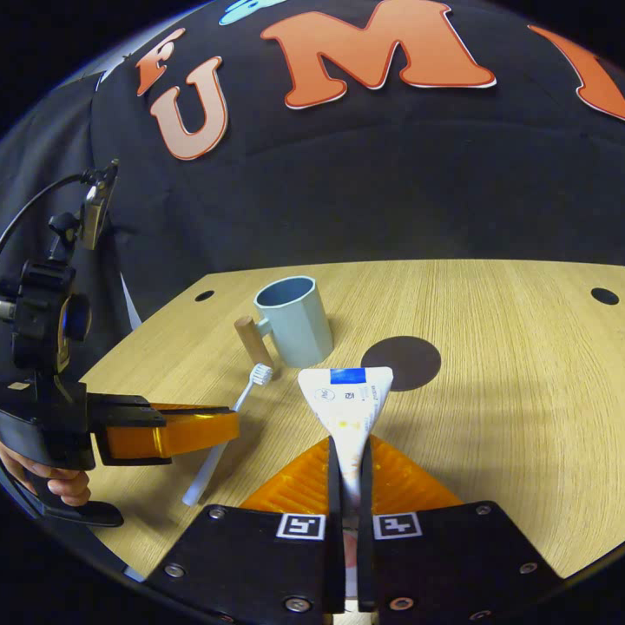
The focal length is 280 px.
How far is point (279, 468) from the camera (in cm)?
21.8
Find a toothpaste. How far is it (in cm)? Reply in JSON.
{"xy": [345, 391], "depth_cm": 14.2}
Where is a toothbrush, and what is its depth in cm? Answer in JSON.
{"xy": [259, 374], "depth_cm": 27.4}
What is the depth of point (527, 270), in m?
0.431
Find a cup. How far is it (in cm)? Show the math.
Pixel: (294, 344)
Edge pixels: (240, 338), (325, 314)
Span in pixels = √((325 − 240)² + (338 − 314)²) = 88 px
Actual span ≈ 10.2 cm
Distance from the camera = focal length × actual span ÷ span in pixels = 280 × 10.2 ÷ 88 = 32.5 cm
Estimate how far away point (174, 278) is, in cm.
77.1
